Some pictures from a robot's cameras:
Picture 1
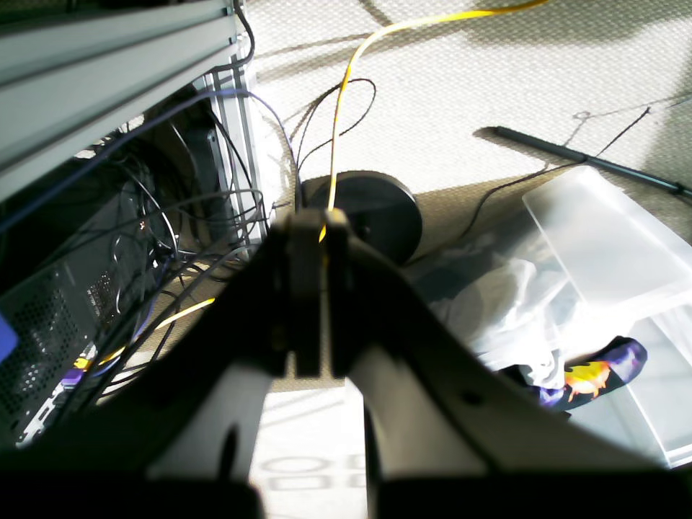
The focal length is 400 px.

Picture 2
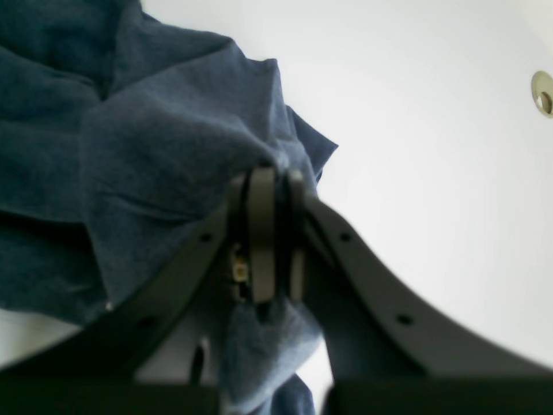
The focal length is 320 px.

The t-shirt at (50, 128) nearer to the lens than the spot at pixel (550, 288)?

Yes.

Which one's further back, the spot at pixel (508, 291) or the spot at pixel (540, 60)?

The more distant is the spot at pixel (540, 60).

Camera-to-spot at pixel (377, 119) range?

It's about 294 mm away.

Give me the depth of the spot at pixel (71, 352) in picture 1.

Close to 480 mm.

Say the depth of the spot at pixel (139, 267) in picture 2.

121 mm.

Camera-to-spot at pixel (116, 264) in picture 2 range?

123 mm.

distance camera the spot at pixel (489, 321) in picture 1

Around 608 mm.

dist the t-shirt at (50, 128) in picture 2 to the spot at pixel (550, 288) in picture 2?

Approximately 537 mm.

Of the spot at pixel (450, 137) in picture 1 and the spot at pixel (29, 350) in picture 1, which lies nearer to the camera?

Closer: the spot at pixel (29, 350) in picture 1

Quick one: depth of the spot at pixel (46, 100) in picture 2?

154 mm or so.

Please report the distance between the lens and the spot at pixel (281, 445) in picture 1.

Close to 1240 mm.

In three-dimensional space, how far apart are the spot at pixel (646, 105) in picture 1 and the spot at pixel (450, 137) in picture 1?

They're about 287 mm apart.

